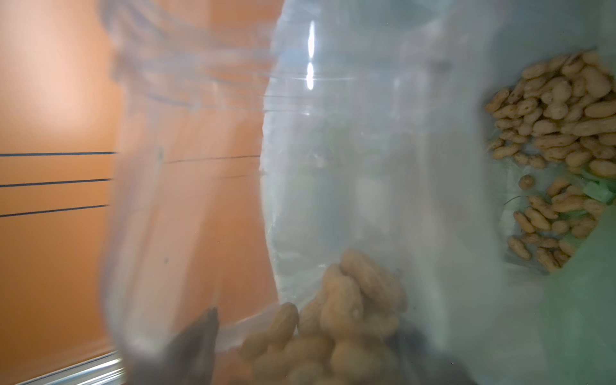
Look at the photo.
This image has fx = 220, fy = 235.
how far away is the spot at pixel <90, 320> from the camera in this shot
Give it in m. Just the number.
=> 0.378
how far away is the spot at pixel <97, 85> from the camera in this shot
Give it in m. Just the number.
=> 0.243
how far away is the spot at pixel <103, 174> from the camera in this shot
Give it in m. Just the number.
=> 0.285
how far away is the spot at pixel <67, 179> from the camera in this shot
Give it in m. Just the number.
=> 0.271
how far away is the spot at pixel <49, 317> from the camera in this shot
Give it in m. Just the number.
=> 0.344
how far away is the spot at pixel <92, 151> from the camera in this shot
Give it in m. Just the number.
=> 0.268
